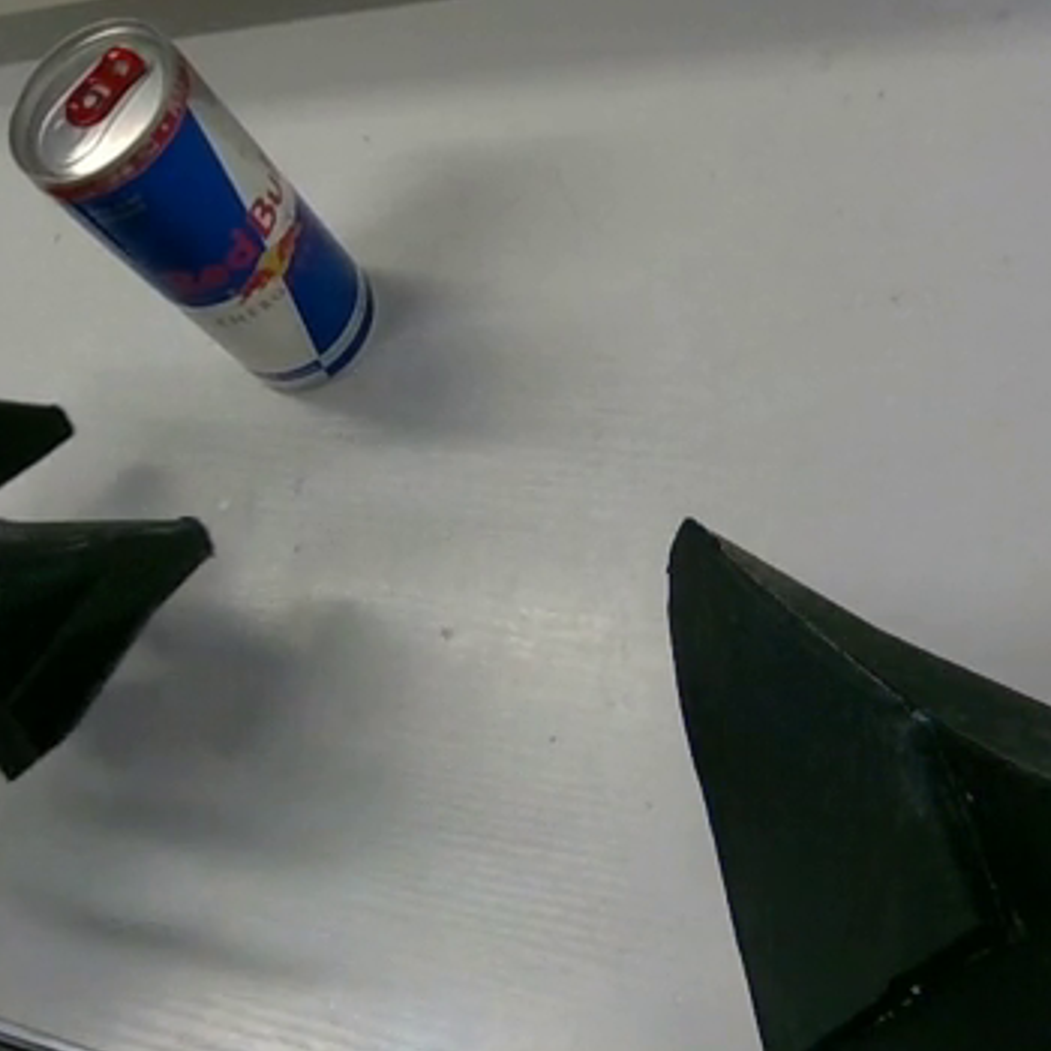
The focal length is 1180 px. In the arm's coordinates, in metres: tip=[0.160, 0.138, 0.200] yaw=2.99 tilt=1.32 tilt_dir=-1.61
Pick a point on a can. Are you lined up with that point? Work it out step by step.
Can: at (118, 127)
Where the gripper would land, going straight down: (659, 761)
Gap right in the image ≈ -0.095 m
Gap up in the image ≈ 0.145 m
Image right, in the arm's axes = (cos(yaw), sin(yaw)) = (cos(2.99), sin(2.99)) = (-0.989, 0.151)
Image up, in the arm's axes = (-sin(yaw), cos(yaw)) = (-0.151, -0.989)
Move = gap right × image right + gap up × image up = -0.095 × (-0.989, 0.151) + 0.145 × (-0.151, -0.989) = (0.072, -0.158) m
Goal = tip + move = (0.160, 0.138) + (0.072, -0.158) = (0.232, -0.020) m
Length of the move = √(0.072² + (-0.158)²) = 0.174 m
Lined up (within 0.02 m)? 0.174 ≥ 0.02, so no
